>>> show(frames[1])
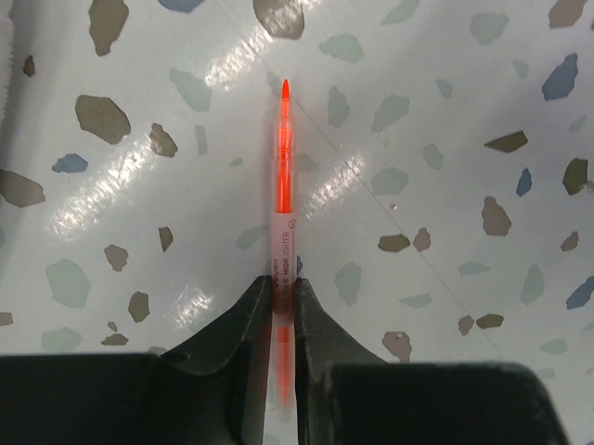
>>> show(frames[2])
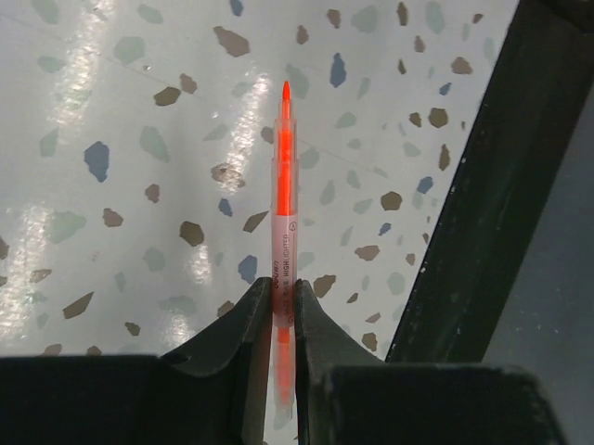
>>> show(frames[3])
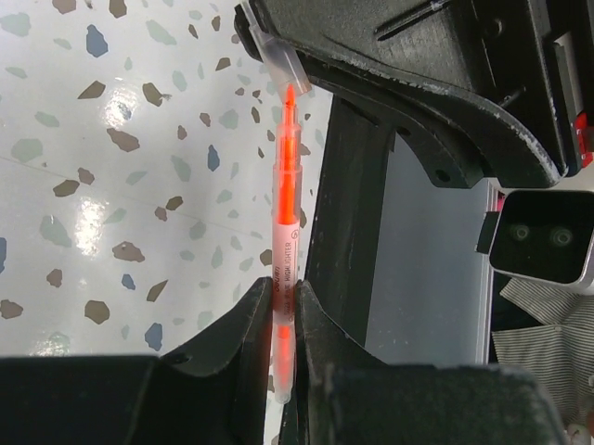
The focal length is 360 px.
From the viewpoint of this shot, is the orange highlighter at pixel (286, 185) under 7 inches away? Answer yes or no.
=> Yes
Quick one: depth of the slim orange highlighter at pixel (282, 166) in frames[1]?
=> Roughly 5.3 inches
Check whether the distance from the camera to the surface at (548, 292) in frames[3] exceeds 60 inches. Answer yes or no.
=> No
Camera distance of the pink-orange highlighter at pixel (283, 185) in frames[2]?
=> Roughly 5.0 inches
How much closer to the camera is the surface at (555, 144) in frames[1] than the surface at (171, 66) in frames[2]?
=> 1.4 inches
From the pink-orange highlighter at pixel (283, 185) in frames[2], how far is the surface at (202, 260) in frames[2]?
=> Roughly 4.2 inches
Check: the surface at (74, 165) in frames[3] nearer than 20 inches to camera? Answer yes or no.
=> Yes
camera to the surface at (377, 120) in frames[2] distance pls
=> Roughly 9.6 inches
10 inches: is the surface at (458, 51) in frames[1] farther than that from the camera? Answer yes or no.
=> No
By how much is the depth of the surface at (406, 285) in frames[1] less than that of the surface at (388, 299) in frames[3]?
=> 11.7 inches
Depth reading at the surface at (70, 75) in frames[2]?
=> Roughly 6.6 inches
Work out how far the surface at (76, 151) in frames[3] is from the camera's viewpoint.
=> Roughly 8.3 inches
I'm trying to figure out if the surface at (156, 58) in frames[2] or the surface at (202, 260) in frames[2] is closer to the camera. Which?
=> The surface at (156, 58) in frames[2]
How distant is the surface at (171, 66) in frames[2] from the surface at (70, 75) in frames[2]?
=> Roughly 1.8 inches
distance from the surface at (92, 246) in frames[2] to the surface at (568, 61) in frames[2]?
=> Roughly 15.1 inches
